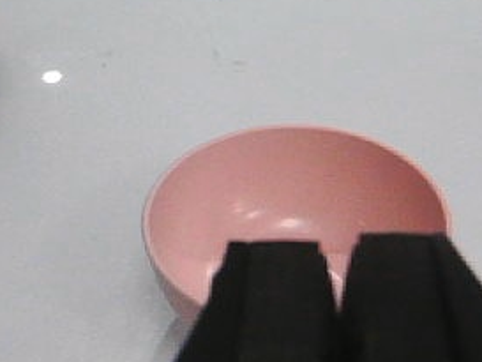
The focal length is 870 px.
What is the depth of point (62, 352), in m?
0.38
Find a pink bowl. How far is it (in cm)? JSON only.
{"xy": [320, 184], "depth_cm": 43.8}
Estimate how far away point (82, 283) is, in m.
0.42
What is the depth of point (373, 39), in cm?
64.8
